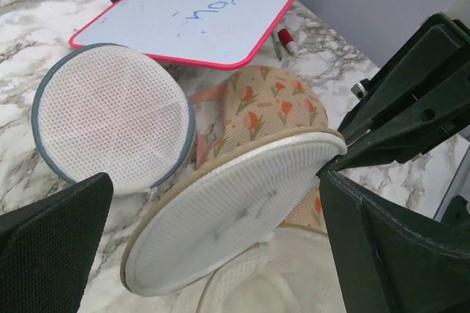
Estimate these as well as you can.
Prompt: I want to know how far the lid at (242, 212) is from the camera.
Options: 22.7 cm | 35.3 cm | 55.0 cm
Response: 22.7 cm

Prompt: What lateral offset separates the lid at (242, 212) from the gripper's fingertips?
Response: 1.4 cm to the right

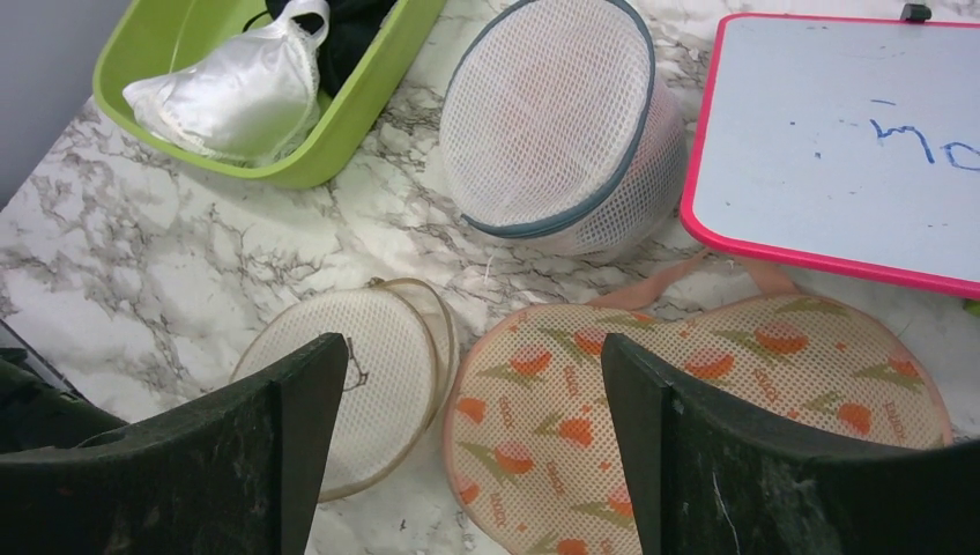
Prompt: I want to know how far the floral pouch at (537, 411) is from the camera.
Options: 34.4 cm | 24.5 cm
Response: 34.4 cm

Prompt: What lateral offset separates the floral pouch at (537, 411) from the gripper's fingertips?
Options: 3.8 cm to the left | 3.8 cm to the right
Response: 3.8 cm to the right

